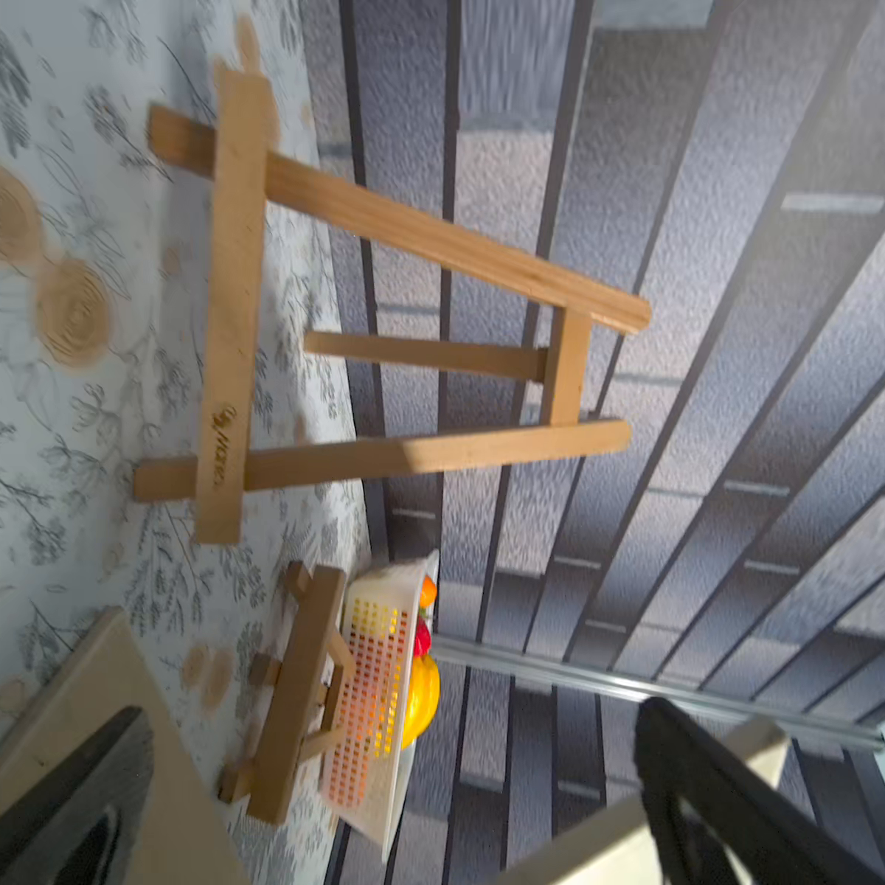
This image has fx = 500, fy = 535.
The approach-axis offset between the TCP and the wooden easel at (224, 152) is 170 mm.
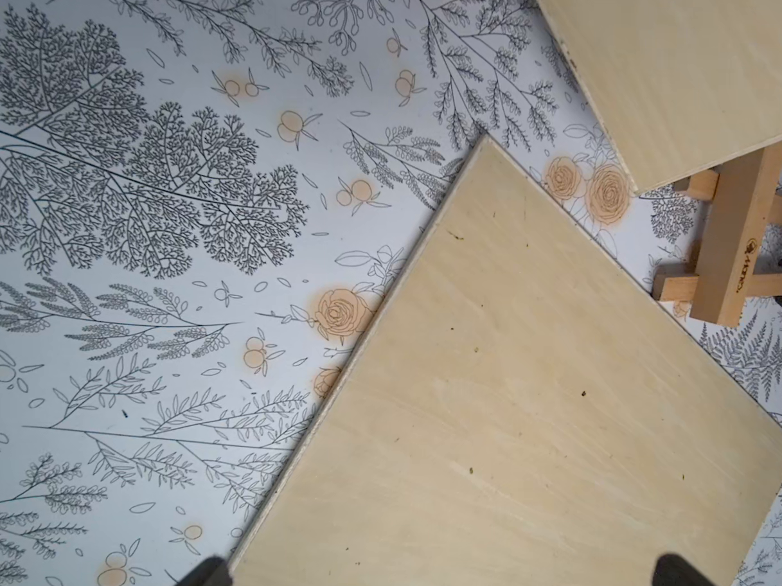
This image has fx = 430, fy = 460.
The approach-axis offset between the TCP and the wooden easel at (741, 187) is 258 mm.
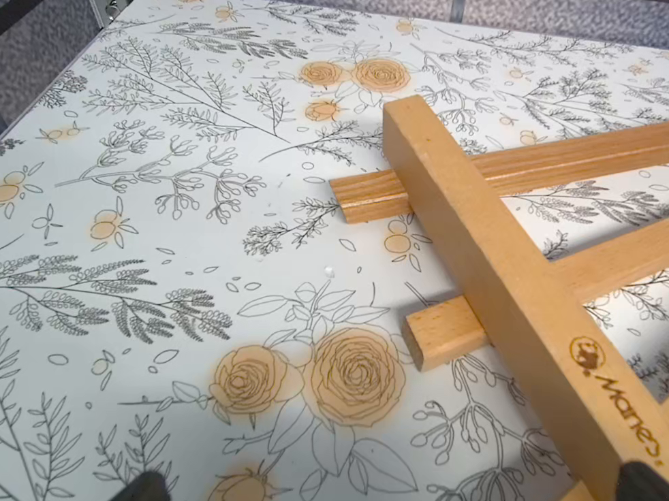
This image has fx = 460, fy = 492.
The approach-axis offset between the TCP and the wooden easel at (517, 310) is 65 mm.
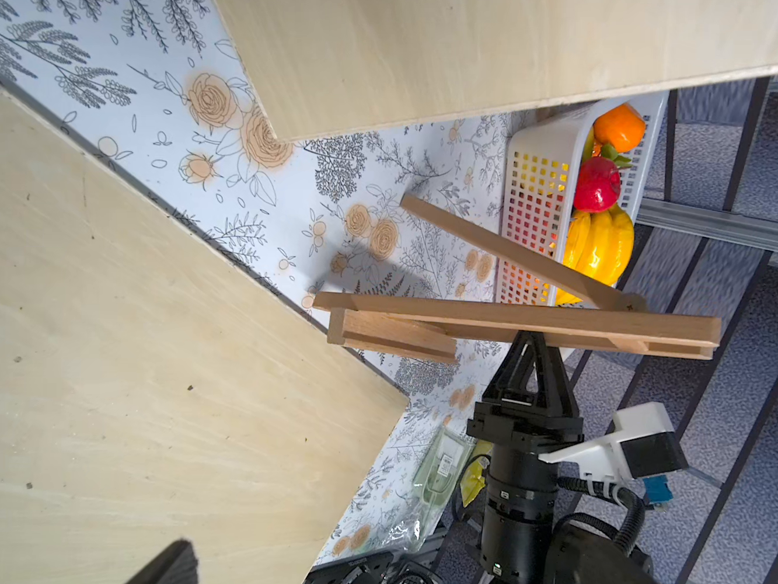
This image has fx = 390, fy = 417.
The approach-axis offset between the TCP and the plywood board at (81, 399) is 137 mm.
